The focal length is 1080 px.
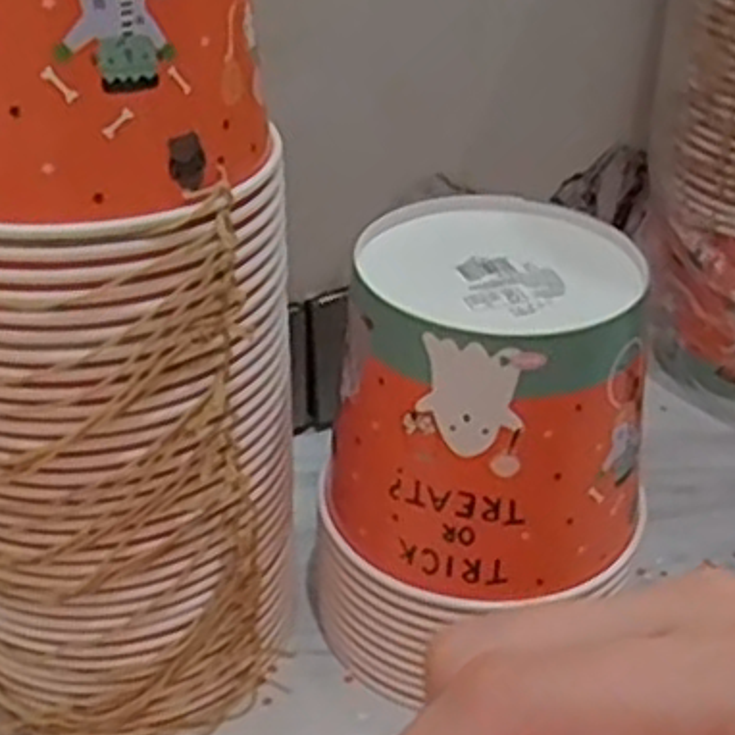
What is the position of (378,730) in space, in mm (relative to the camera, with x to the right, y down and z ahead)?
(6, 171, 511)

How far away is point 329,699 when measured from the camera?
0.531 m

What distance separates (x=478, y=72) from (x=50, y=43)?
0.374 meters

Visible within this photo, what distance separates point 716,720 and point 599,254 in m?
0.346

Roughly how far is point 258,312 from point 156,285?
0.210ft

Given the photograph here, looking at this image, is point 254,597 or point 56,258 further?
point 254,597

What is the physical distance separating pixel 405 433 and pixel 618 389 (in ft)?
0.306

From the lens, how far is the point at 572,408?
0.446 metres

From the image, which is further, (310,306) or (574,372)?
(310,306)

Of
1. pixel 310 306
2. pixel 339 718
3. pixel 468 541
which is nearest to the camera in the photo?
pixel 468 541

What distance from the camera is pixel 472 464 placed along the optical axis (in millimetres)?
452

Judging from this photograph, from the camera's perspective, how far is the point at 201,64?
1.234 ft

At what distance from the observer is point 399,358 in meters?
0.448

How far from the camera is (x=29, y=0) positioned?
342mm

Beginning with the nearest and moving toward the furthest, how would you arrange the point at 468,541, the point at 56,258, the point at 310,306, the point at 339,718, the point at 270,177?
the point at 56,258
the point at 270,177
the point at 468,541
the point at 339,718
the point at 310,306

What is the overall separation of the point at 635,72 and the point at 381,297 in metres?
0.385

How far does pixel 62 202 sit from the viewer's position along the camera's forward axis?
1.224ft

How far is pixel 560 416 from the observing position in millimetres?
445

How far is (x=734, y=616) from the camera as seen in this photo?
182 millimetres

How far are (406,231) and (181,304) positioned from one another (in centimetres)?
12.5

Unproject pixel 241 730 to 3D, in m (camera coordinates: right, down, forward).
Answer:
(-0.059, 0.171, 0.514)

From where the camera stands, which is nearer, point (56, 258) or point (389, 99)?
point (56, 258)

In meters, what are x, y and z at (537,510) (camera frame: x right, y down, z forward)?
(0.074, 0.062, 0.463)
